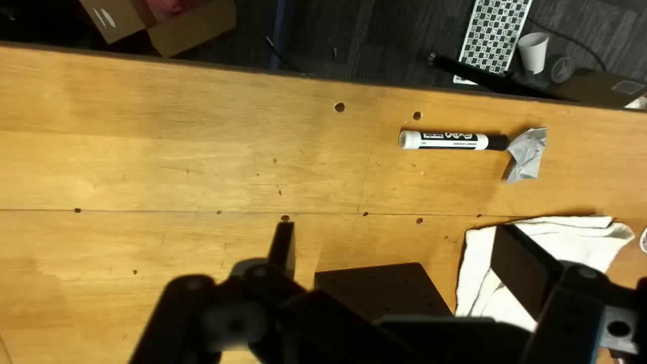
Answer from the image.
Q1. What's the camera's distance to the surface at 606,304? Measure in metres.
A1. 0.097 m.

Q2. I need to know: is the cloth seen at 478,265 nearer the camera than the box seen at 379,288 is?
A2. Nope.

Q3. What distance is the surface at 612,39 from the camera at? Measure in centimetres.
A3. 139.2 cm.

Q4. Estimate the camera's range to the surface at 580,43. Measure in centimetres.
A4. 137.0 cm.

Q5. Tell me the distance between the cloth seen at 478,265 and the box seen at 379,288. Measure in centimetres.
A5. 15.9 cm.

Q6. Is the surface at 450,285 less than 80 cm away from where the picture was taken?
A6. Yep.

